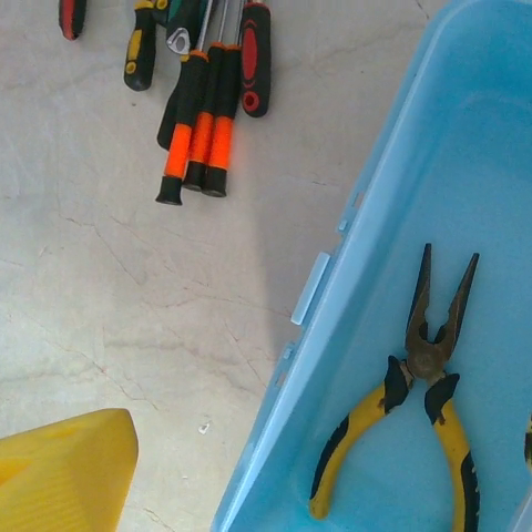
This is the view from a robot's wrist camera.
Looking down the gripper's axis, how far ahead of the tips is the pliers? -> 108 mm.
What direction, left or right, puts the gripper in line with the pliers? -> Right.
